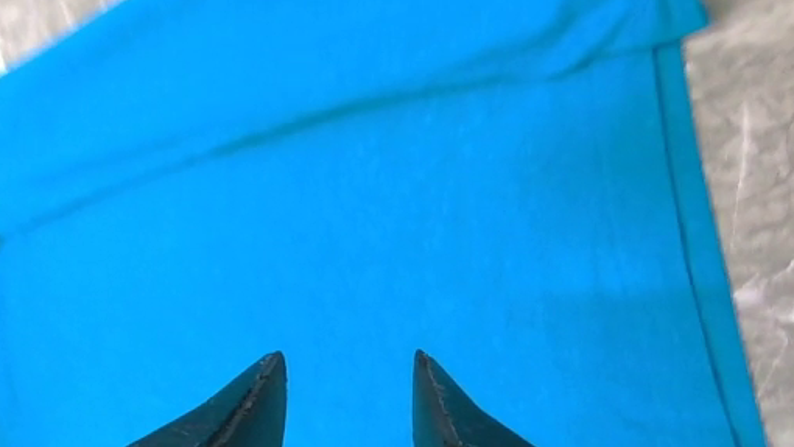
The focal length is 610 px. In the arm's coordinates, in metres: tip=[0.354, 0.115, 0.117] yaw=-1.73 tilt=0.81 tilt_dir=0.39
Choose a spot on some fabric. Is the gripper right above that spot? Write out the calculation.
Fabric: at (347, 148)
Going straight down, the gripper lands at: (488, 292)
Offset right in the image ≈ -0.061 m
Offset up in the image ≈ 0.055 m
Image right, in the arm's axes = (cos(yaw), sin(yaw)) = (cos(-1.73), sin(-1.73)) = (-0.159, -0.987)
Image up, in the arm's axes = (-sin(yaw), cos(yaw)) = (0.987, -0.159)
Move = offset right × image right + offset up × image up = -0.061 × (-0.159, -0.987) + 0.055 × (0.987, -0.159) = (0.064, 0.051) m
Goal = tip + move = (0.354, 0.115) + (0.064, 0.051) = (0.418, 0.166) m
Length of the move = √(0.064² + 0.051²) = 0.082 m
Lined up (within 0.02 m)? 0.082 ≥ 0.02, so no
